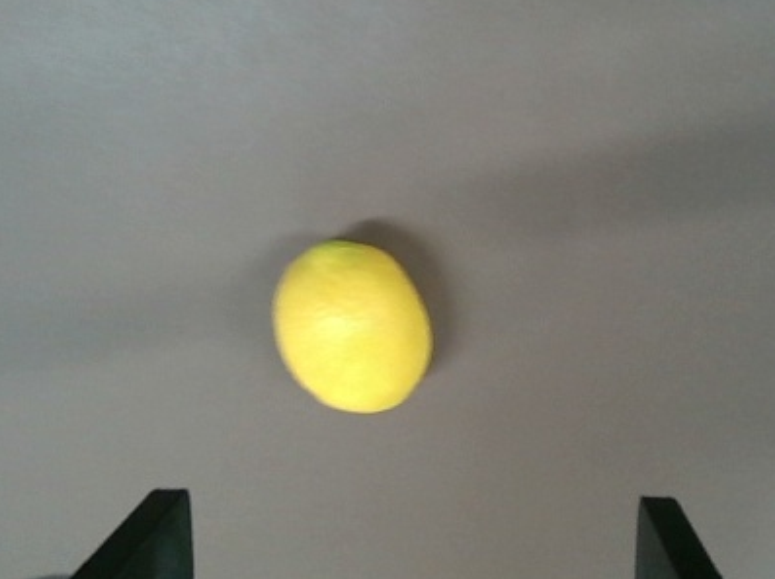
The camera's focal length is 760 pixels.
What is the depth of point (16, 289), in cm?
38.8
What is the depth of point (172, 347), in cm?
40.0
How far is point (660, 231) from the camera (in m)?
0.38
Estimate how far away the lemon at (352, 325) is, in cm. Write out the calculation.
Real size ~ 7.8 cm
Opposite edges: (352, 242), (352, 410)
Apparent size = 410 - 242 = 168 px
Depth = focal length * real size / apparent size = 760 * 7.8 / 168 = 35.3 cm
